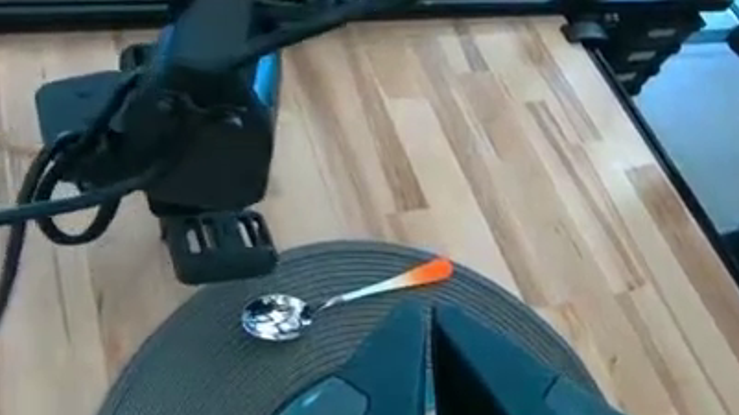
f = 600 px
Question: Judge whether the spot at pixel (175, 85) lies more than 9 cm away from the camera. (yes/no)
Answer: yes

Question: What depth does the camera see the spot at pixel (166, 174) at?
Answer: 25 cm

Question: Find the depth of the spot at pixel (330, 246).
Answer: 46 cm

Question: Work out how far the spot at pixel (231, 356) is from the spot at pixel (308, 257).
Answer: 9 cm

